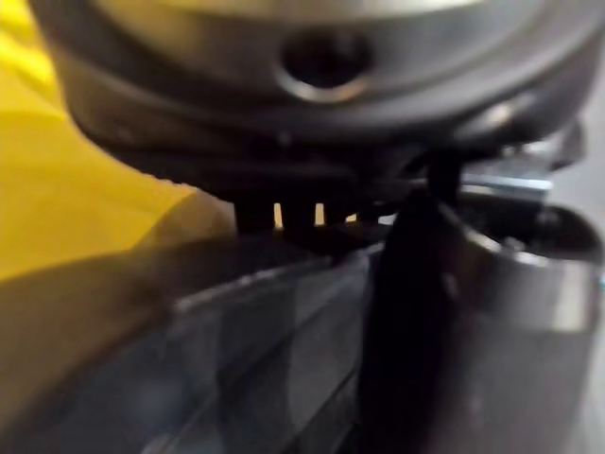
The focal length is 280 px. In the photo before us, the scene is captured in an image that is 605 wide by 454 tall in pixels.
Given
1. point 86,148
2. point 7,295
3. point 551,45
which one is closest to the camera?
point 551,45

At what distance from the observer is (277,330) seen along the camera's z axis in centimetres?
6.1

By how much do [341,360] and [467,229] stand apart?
43 millimetres

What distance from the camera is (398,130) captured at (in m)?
0.039

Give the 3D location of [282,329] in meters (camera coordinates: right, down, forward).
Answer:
(-0.007, 0.019, 0.062)

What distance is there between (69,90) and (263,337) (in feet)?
0.175

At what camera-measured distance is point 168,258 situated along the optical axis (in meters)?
0.066

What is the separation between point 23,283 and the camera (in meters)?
0.064

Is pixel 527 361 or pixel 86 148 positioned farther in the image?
pixel 86 148

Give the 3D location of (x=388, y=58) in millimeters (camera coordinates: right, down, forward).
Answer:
(9, -22, 33)

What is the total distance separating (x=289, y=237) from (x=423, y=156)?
37 millimetres

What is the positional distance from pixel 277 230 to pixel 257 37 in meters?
0.047

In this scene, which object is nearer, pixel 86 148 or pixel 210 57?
pixel 210 57

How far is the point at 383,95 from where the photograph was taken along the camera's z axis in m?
0.036

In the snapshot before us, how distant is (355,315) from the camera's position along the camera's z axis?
6.9 cm

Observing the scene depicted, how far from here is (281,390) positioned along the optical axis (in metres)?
0.062

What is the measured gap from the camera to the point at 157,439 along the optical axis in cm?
6.2

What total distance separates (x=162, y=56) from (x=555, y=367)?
0.074m

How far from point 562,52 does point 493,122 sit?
0.033 feet

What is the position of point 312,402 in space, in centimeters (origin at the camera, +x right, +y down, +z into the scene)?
(-0.1, 3.7, 6.5)

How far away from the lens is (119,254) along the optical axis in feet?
0.226

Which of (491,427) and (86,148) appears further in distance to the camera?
(86,148)

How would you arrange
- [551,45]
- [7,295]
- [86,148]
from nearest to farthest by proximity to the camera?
[551,45] → [7,295] → [86,148]
